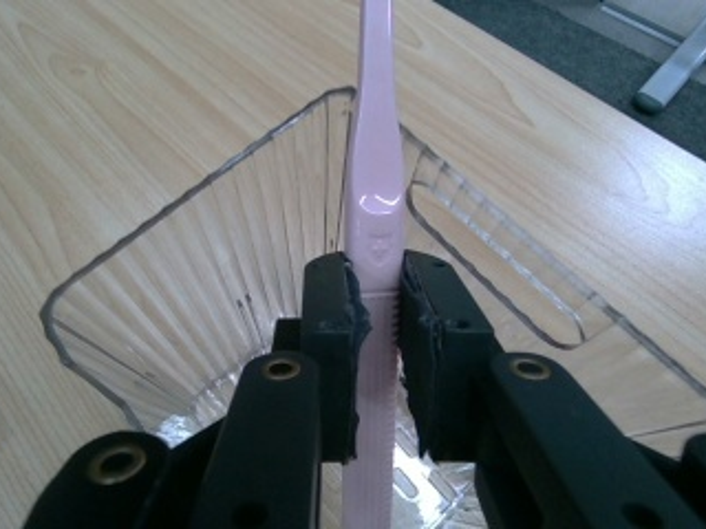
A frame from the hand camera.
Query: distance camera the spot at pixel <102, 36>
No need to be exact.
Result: Depth: 29 centimeters.
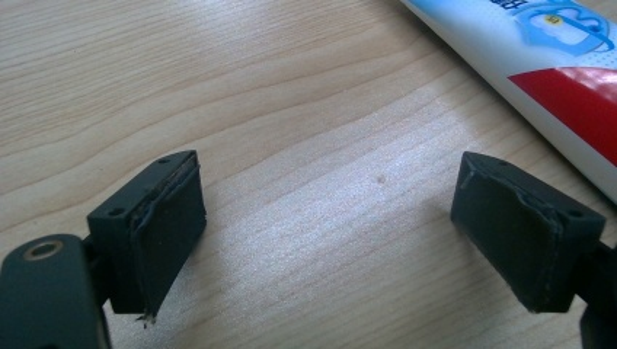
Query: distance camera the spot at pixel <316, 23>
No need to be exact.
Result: Depth: 14 centimeters.
